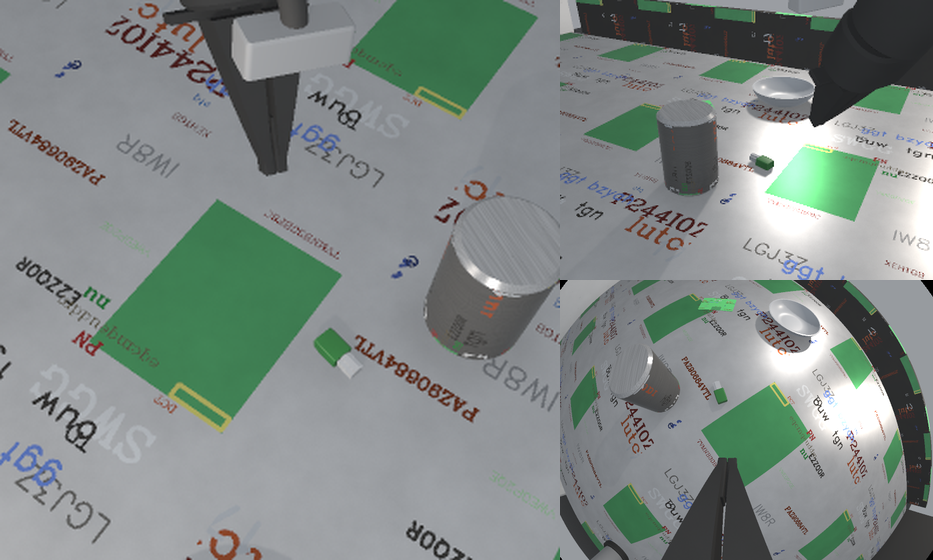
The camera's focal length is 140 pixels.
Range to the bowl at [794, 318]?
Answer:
27.5 cm
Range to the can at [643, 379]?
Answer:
12.0 cm
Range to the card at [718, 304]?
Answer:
26.1 cm
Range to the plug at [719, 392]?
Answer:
22.4 cm
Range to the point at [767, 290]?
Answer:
28.8 cm
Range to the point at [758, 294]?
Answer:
28.0 cm
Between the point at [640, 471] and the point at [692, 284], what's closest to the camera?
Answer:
the point at [640, 471]
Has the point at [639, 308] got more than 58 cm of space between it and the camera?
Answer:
nope
